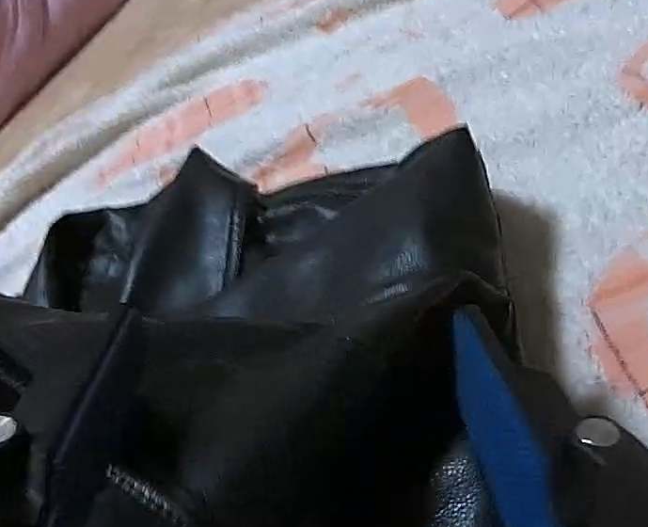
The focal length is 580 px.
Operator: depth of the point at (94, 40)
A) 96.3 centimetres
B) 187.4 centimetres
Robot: A) 96.3 centimetres
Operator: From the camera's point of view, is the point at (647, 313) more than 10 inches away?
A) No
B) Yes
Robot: A) No
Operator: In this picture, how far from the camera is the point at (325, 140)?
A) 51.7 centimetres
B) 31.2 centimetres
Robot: B) 31.2 centimetres
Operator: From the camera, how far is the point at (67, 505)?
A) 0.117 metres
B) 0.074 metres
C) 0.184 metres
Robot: B) 0.074 metres
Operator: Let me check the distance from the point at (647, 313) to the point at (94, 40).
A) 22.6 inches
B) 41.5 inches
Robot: B) 41.5 inches
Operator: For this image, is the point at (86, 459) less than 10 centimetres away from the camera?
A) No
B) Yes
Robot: B) Yes
